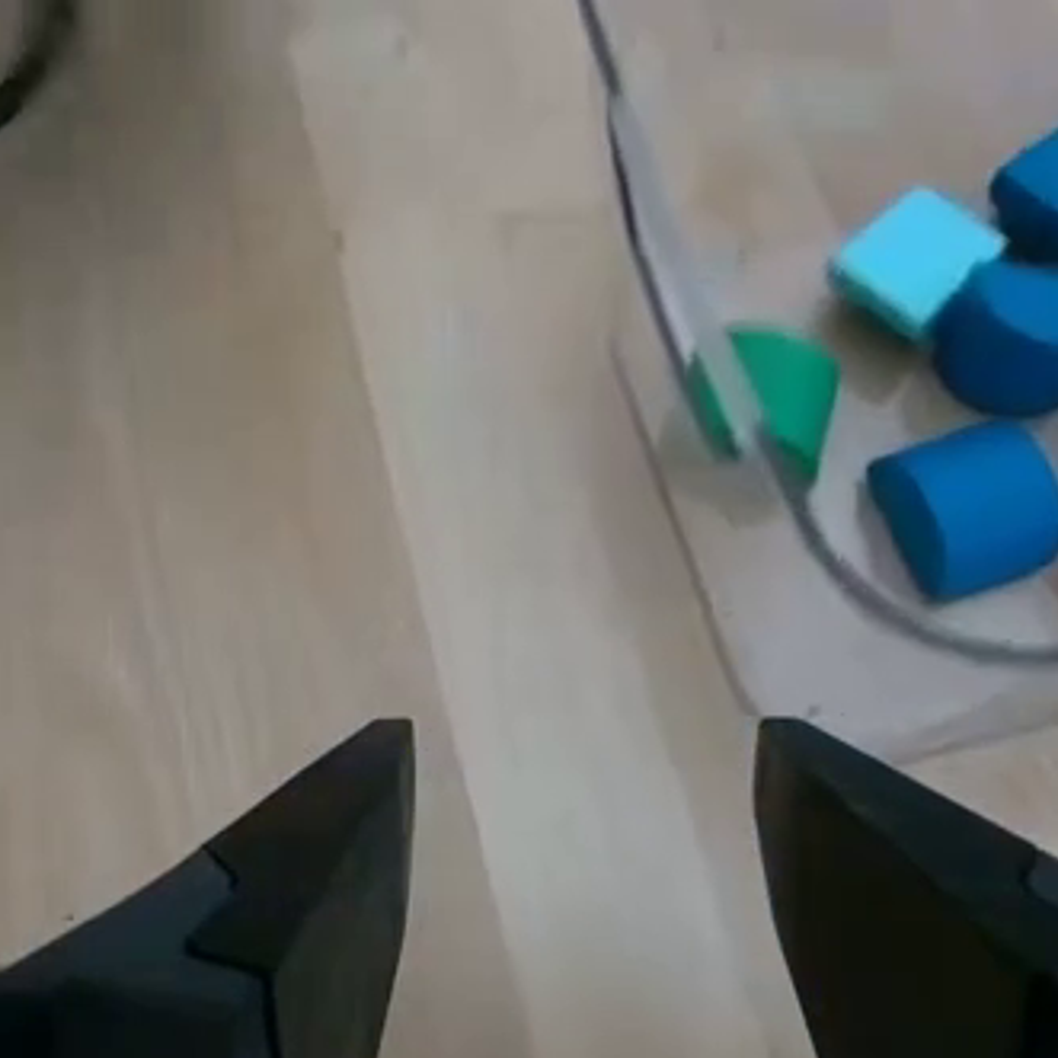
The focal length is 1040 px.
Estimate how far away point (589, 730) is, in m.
0.241
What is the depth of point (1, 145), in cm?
32.8
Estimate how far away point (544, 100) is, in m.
0.319
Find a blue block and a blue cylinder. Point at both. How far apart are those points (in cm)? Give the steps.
Blue block: pixel (963, 490), depth ≈ 23.3 cm
Blue cylinder: pixel (1034, 324), depth ≈ 23.8 cm
Offset across the image ≈ 4.3 cm
Depth offset = 23.8 − 23.3 = 0.5 cm
Total distance = √(offset across the image² + depth offset²) = √(4.3² + 0.5²) = 4.3 cm
